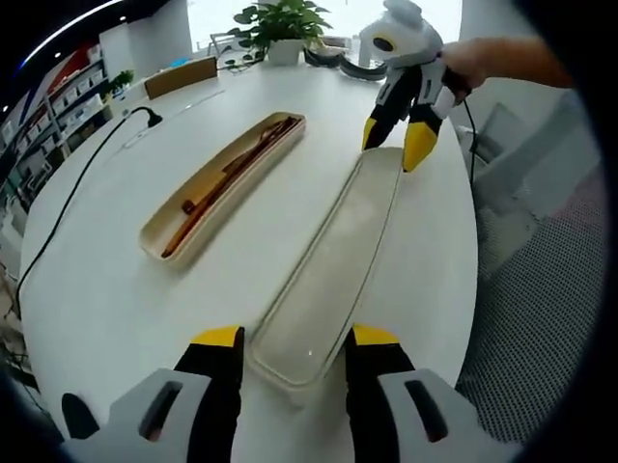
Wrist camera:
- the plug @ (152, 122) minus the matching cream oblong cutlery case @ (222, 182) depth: 12 cm
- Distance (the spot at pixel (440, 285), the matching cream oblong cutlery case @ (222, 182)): 22 cm
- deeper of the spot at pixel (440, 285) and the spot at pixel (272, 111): The spot at pixel (272, 111)
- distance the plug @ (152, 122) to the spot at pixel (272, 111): 28 cm
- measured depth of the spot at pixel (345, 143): 25 cm
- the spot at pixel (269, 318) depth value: 12 cm
